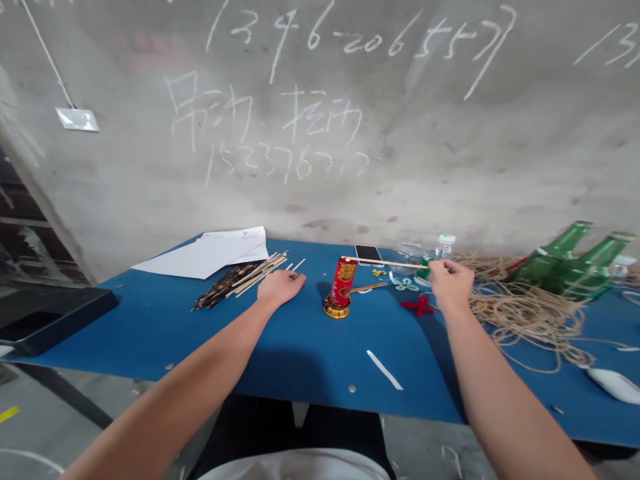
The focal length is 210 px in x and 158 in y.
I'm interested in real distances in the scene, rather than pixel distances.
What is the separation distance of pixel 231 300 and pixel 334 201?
1.717ft

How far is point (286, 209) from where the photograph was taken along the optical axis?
781mm

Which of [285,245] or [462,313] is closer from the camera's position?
[462,313]

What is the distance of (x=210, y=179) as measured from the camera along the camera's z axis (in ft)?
2.419

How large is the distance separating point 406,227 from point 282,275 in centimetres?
54.7

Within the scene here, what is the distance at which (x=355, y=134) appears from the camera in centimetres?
62.4

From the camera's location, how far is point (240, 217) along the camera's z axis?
2.726 ft

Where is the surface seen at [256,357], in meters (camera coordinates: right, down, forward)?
(-0.095, 0.233, 0.310)

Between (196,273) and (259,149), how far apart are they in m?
0.532

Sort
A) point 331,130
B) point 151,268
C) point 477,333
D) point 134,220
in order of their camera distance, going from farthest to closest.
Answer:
point 134,220, point 331,130, point 151,268, point 477,333

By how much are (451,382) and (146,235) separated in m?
1.206

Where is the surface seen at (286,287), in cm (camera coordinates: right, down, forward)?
(-7.0, 13.0, 42.7)

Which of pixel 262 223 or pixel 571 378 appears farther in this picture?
pixel 262 223

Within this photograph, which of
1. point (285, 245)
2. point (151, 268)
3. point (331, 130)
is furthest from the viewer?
point (285, 245)

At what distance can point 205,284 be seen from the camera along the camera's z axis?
47.7 cm

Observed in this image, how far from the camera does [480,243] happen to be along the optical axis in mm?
811

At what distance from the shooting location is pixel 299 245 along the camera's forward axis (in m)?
0.785

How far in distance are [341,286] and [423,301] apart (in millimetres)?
237

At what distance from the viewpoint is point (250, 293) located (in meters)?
0.473

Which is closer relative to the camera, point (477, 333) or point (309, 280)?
point (477, 333)

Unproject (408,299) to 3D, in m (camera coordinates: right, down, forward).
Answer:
(0.213, 0.189, 0.505)

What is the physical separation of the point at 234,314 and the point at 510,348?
0.520 meters

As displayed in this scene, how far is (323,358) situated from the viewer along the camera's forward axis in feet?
1.068
